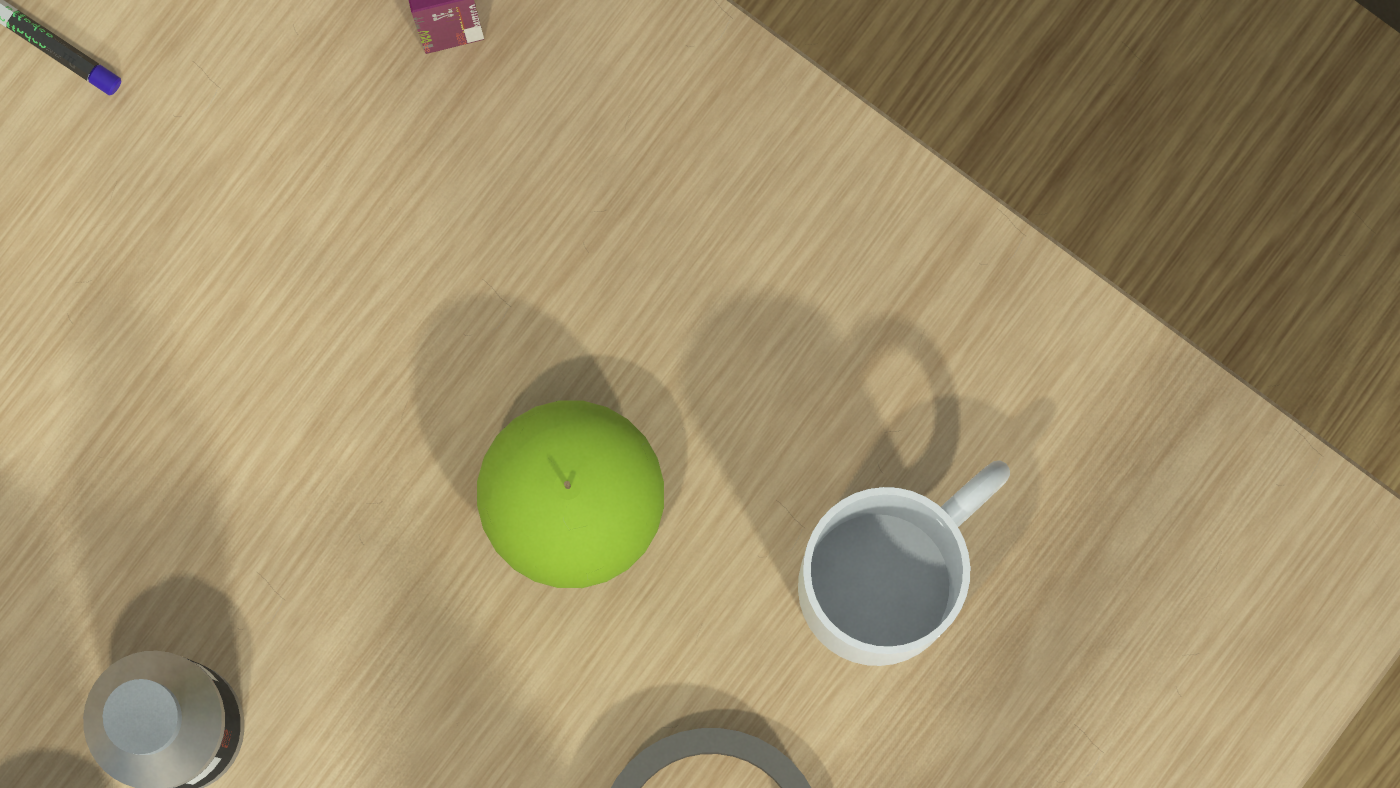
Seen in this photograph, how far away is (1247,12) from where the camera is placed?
2408mm

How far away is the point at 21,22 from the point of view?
1.74m

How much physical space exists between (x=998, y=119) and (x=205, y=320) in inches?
30.95

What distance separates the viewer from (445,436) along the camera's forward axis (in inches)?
68.00

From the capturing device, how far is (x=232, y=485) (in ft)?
5.66

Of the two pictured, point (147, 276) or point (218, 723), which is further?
point (147, 276)

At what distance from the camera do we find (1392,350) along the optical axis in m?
2.38

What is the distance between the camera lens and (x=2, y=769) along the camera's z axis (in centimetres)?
171.1

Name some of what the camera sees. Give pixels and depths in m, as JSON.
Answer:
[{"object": "mug", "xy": [890, 569], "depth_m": 1.716}]

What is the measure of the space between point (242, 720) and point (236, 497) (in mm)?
97

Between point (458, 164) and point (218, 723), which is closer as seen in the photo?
point (218, 723)

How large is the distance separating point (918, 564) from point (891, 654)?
9.7 centimetres

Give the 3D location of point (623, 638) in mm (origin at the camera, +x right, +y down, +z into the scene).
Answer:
(-33, 105, 1717)

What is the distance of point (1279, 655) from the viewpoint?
171.6 cm

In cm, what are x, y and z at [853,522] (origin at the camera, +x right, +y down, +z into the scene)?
(6.6, 5.5, 171.9)

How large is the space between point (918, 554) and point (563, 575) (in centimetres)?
15.9

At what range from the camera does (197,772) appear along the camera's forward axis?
5.350 ft
